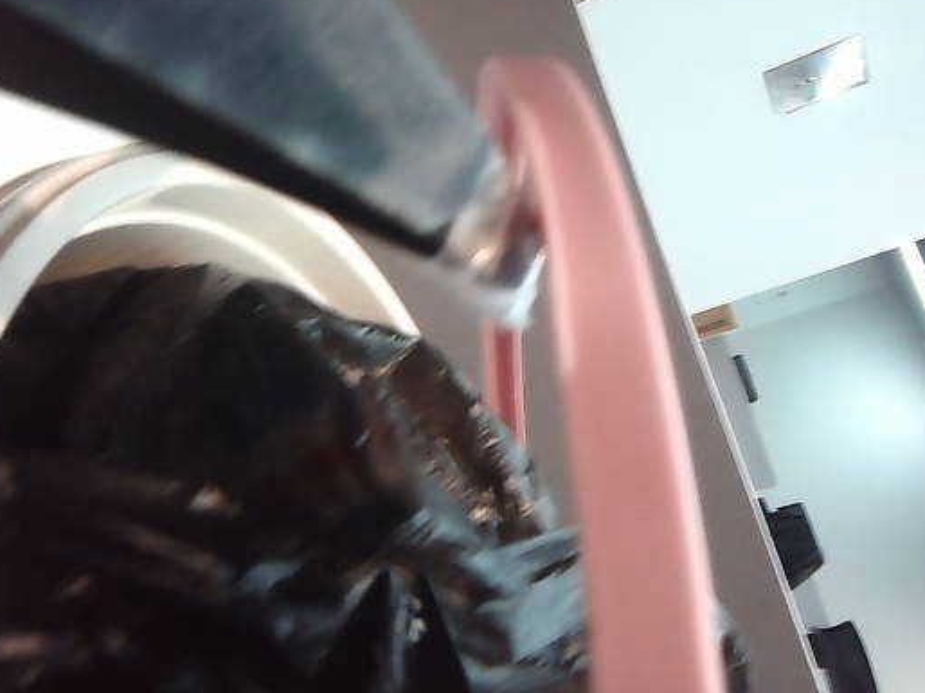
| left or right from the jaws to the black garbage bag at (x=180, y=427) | left |
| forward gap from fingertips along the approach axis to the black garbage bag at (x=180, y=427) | 4.5 cm |
